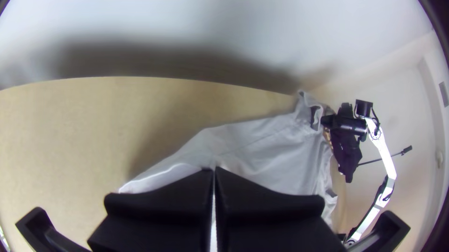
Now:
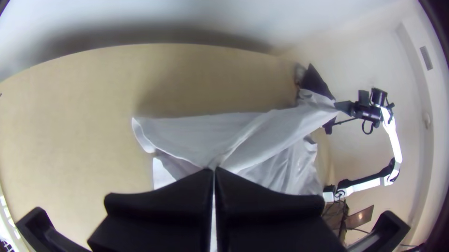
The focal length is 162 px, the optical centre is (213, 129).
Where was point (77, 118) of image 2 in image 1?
[82, 169]
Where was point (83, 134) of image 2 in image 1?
[89, 191]
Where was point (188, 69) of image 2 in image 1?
[223, 118]
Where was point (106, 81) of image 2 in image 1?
[121, 126]
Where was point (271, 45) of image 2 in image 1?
[300, 82]
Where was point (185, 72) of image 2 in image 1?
[220, 122]
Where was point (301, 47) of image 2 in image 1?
[329, 85]
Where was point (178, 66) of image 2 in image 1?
[212, 113]
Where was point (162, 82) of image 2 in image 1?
[192, 135]
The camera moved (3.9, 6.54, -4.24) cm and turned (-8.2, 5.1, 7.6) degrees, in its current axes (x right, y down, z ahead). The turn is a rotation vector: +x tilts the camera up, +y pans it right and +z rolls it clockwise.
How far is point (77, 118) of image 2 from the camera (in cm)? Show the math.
In image 1: (82, 169)
Lens distortion: too large to triangulate
Depth by eye ~ 17.5 cm
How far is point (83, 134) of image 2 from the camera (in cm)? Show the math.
In image 1: (89, 191)
Lens distortion: too large to triangulate
Depth by eye ~ 17.8 cm
